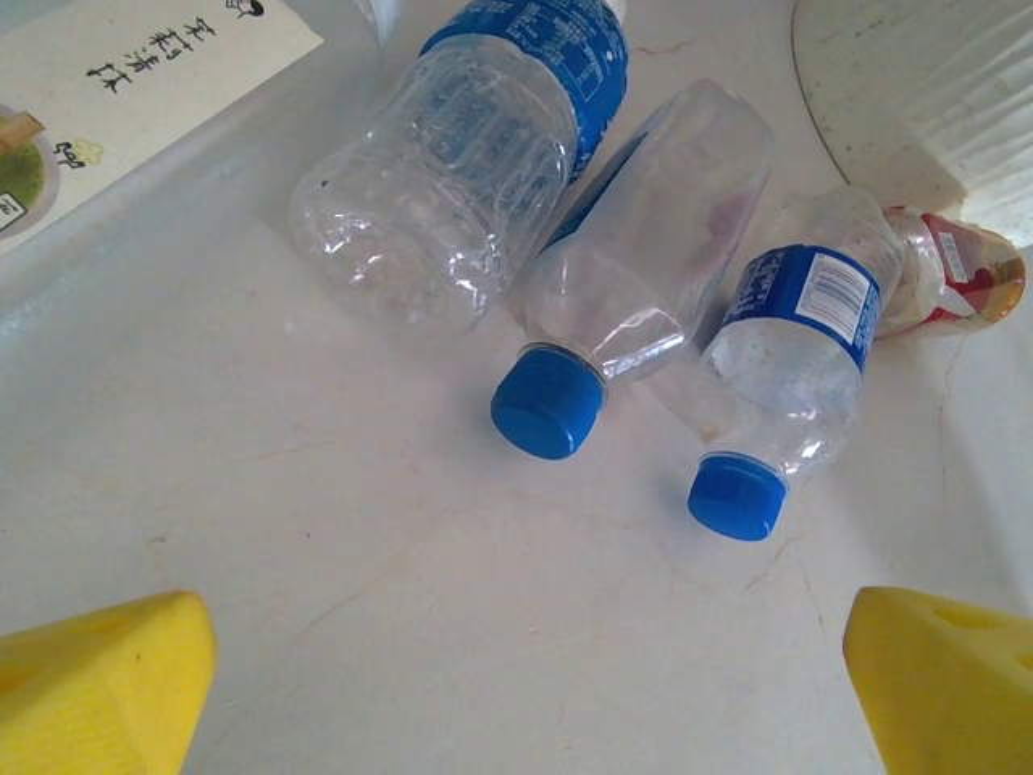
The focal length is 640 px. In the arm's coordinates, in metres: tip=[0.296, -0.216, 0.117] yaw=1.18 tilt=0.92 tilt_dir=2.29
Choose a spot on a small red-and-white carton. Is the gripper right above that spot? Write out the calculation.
Small red-and-white carton: at (961, 275)
Spot straight below the gripper: (345, 620)
Offset right in the picture ≈ 0.252 m
Offset up in the picture ≈ 0.146 m
Picture right, in the arm's axes = (cos(yaw), sin(yaw)) = (cos(1.18), sin(1.18)) = (0.381, 0.925)
Picture up, in the arm's axes = (-sin(yaw), cos(yaw)) = (-0.925, 0.381)
Move = offset right · picture right + offset up · picture up = 0.252 · (0.381, 0.925) + 0.146 · (-0.925, 0.381) = (-0.039, 0.289) m
Target = tip + move = (0.296, -0.216) + (-0.039, 0.289) = (0.257, 0.073) m
Distance to move = √((-0.039)² + 0.289²) = 0.292 m
Lined up (within 0.02 m)? 0.292 ≥ 0.02, so no
